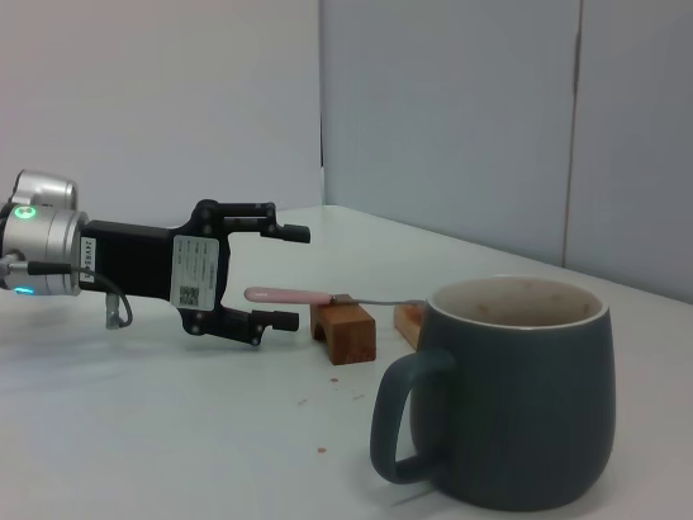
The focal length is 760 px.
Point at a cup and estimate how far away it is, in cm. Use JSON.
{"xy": [508, 377], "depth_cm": 32.4}
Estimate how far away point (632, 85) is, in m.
0.616
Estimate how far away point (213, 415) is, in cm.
44.7
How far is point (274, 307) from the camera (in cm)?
62.9
